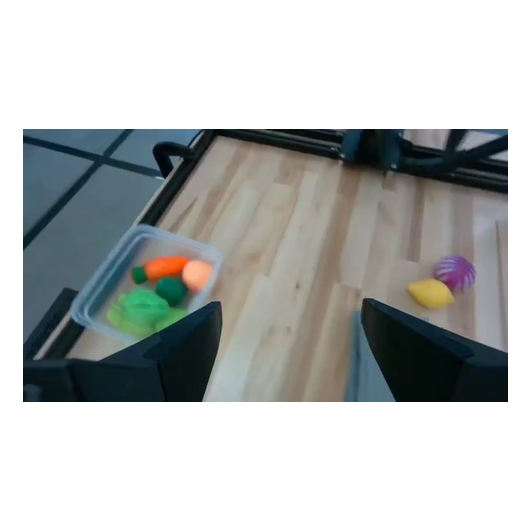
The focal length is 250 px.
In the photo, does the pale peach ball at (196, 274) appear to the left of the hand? Yep
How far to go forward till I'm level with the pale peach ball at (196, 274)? Ignoring sideways offset, the pale peach ball at (196, 274) is ahead of the fingertips along the gripper's pointing direction by 252 millimeters.
